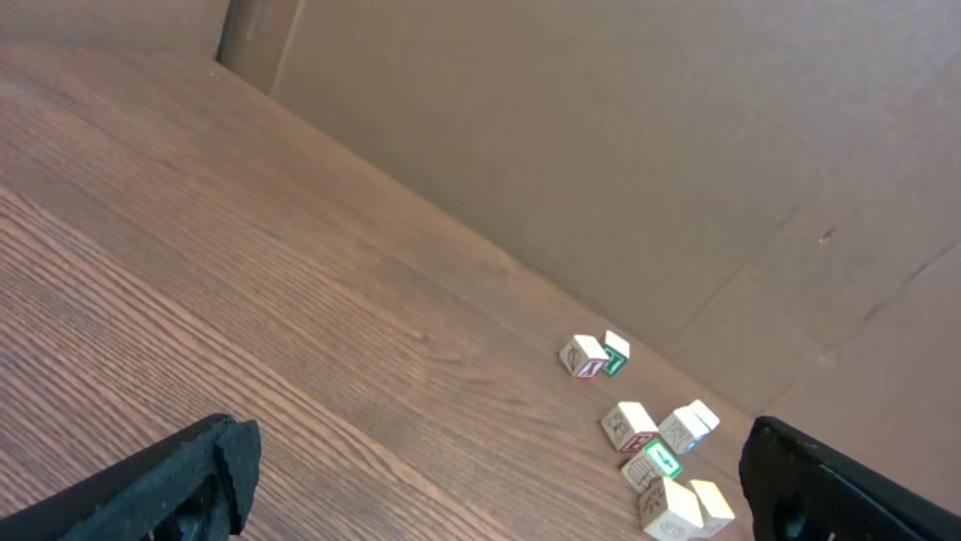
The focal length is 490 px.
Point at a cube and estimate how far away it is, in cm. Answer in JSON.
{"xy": [628, 426], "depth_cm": 41.2}
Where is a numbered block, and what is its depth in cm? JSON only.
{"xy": [586, 358], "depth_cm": 46.7}
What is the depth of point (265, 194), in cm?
45.8
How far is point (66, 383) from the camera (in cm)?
23.5
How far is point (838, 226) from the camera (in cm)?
52.7
